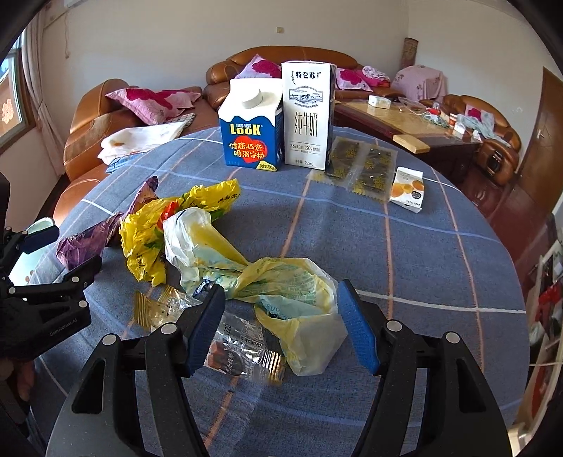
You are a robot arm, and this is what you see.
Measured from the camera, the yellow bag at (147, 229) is 146 mm away.
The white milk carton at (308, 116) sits 216 mm from the camera.
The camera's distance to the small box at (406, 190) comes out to 202 mm.
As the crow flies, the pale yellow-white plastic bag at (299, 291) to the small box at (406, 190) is 165 mm.
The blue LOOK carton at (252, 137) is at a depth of 237 mm.
